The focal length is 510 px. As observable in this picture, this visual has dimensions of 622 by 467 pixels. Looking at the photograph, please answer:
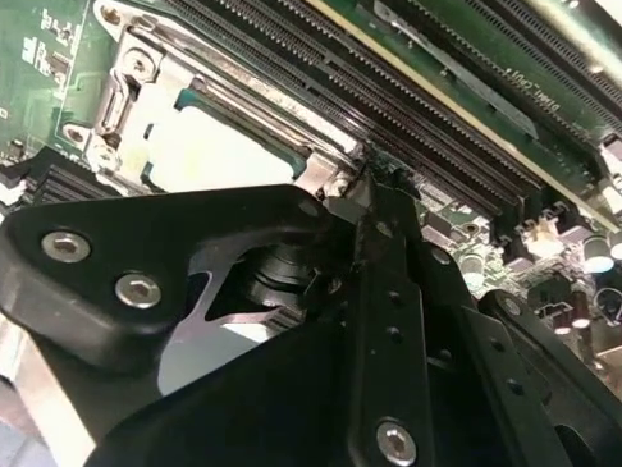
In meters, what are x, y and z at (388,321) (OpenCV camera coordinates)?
(0.013, 0.015, 0.083)

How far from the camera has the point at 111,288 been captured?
71mm

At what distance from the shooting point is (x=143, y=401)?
70 millimetres

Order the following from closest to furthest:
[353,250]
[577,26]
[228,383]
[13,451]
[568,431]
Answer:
[577,26]
[228,383]
[568,431]
[353,250]
[13,451]

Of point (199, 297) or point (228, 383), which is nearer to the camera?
point (228, 383)

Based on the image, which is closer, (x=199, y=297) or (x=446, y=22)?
(x=199, y=297)

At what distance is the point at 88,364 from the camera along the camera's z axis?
0.232 feet

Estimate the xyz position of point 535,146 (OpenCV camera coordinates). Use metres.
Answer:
(0.059, -0.023, 0.130)

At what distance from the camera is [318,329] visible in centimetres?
8.5

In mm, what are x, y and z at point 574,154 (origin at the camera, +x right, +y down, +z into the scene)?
(70, -21, 130)

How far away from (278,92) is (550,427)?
10.8cm

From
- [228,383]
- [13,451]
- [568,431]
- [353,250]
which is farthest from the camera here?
[13,451]

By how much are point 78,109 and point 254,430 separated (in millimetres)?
144

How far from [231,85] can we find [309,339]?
0.290 feet

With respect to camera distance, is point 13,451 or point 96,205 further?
point 13,451

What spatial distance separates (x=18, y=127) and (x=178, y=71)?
8.1 cm

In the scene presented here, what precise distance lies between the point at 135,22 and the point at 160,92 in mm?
20

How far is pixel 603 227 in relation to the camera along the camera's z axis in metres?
0.153

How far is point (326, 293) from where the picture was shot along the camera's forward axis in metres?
0.110

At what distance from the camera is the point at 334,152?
0.154m

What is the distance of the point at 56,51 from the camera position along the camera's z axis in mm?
155

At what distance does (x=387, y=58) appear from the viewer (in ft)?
0.395
